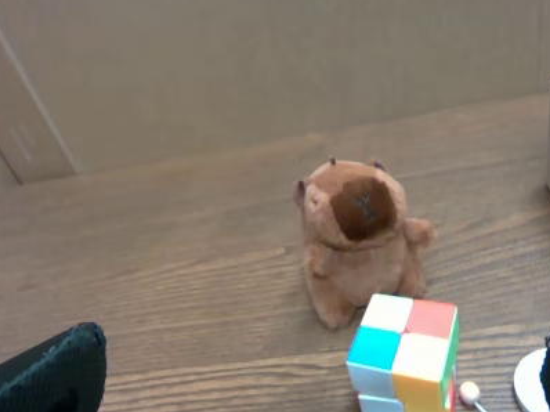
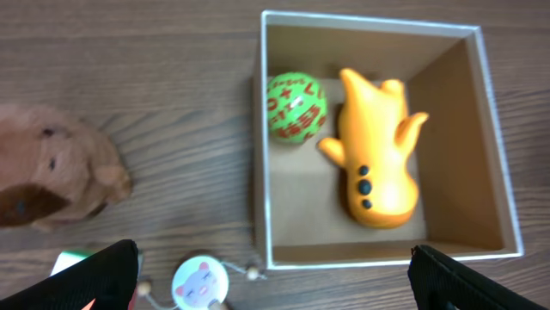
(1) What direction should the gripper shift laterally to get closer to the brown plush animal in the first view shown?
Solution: right
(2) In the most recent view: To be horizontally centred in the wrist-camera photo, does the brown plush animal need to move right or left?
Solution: right
